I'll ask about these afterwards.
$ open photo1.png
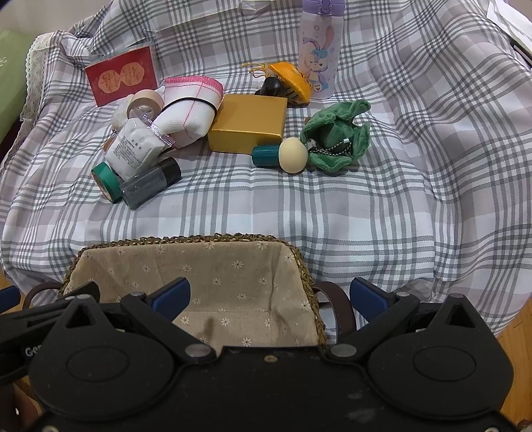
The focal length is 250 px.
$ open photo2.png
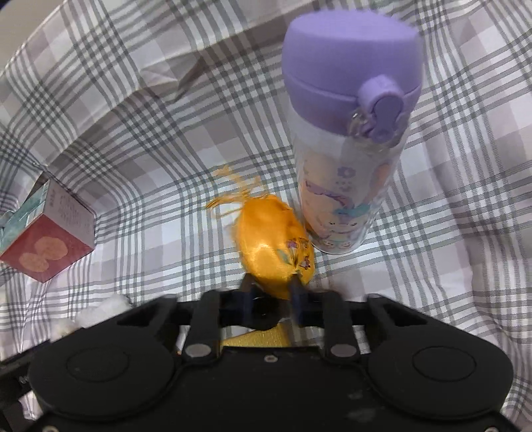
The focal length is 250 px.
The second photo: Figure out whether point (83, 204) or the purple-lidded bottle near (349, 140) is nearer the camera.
the purple-lidded bottle near (349, 140)

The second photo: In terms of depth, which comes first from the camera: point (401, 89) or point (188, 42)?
point (401, 89)

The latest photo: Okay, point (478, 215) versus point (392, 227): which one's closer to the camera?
point (478, 215)

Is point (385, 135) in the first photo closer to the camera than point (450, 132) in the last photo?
no

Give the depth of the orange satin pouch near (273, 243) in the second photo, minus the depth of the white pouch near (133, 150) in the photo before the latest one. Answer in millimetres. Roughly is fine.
-84 millimeters

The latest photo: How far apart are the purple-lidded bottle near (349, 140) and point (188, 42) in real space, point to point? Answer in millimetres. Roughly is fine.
149 millimeters

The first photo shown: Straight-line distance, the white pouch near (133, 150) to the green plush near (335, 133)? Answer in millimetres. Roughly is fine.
214 millimeters

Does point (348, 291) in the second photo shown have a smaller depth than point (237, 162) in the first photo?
yes

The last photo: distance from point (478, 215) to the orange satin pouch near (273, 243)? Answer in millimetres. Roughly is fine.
172 millimeters

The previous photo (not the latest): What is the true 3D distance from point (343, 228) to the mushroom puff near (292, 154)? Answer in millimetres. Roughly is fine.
90 millimeters

